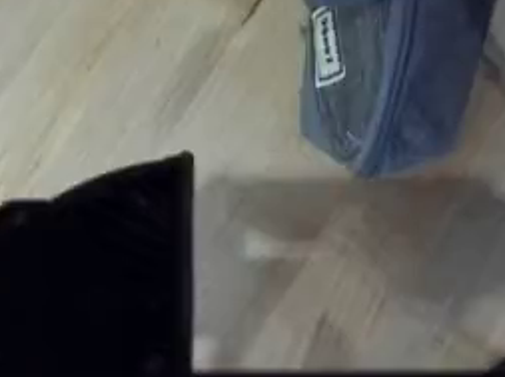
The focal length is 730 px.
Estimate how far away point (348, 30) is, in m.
0.31
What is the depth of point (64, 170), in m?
0.39
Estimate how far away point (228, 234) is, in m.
0.37
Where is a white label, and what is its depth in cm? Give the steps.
Location: (328, 66)
Edge pixels: (324, 8), (330, 83)
Size in pixels = sqrt((330 - 324)^2 + (83 - 8)^2) = 75 px
Physical size: about 3.5 cm
Depth = focal length * physical size / size in pixels = 730 * 3.5 / 75 = 34.1 cm
